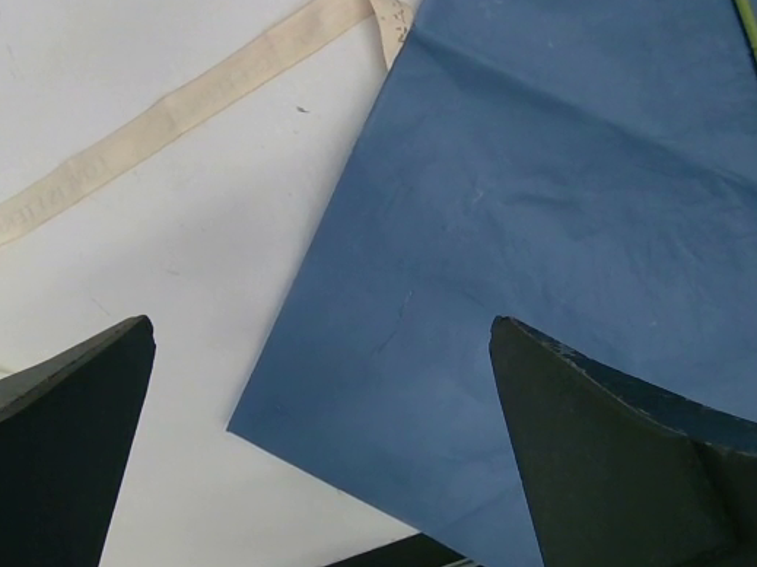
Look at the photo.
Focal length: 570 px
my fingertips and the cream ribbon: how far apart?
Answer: About 235 mm.
